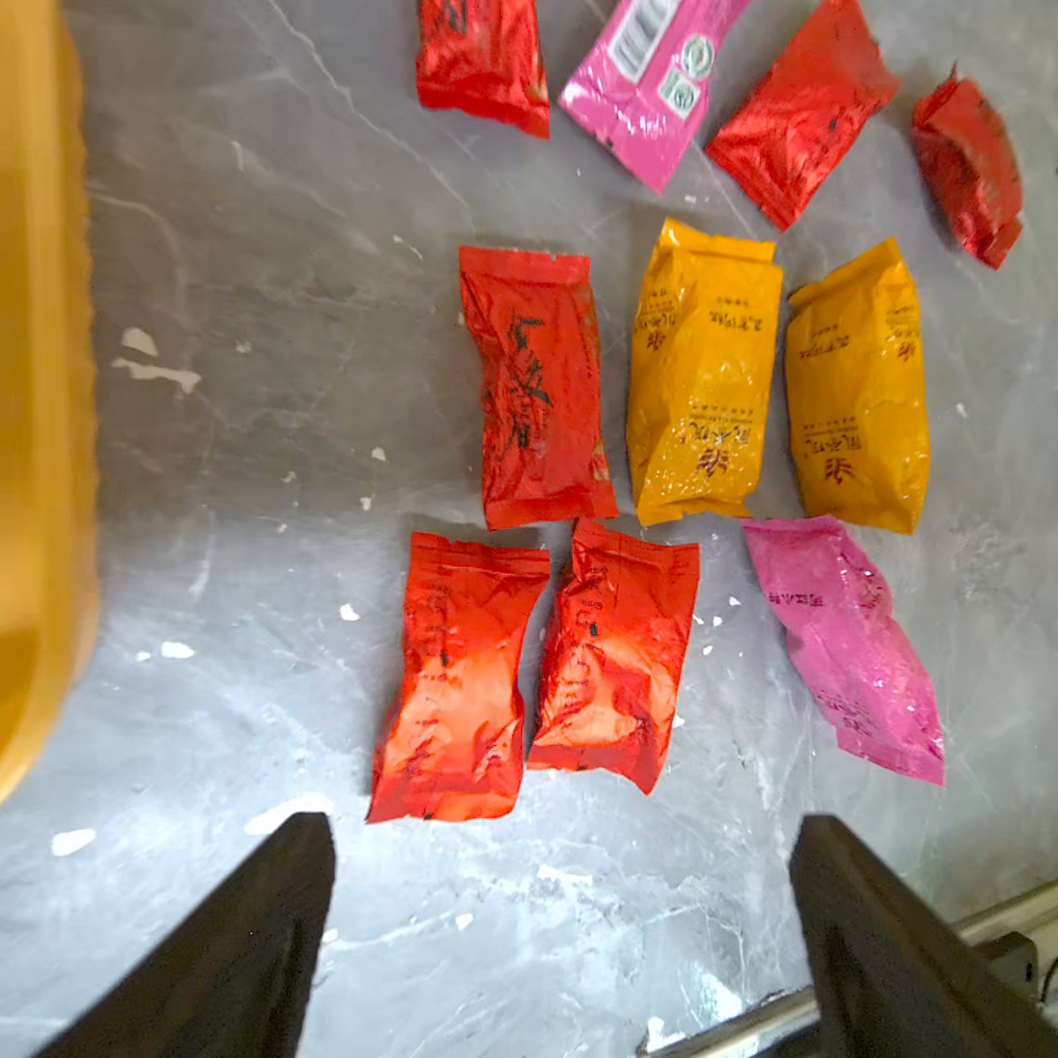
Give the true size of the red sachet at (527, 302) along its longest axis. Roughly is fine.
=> about 0.10m
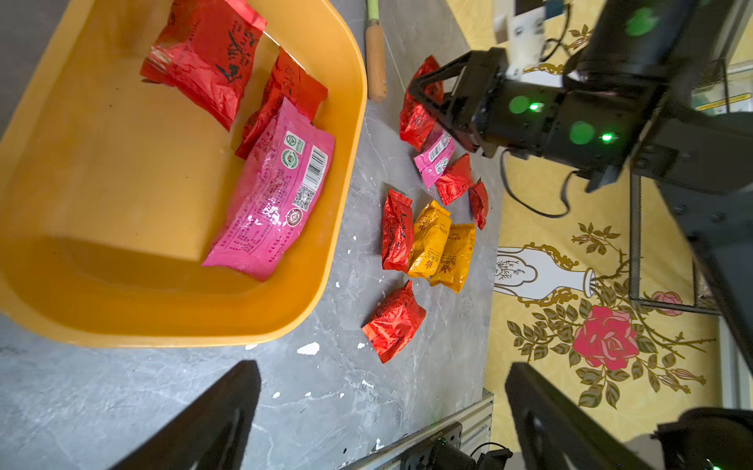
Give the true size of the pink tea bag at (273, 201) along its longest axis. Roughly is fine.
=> about 0.13m
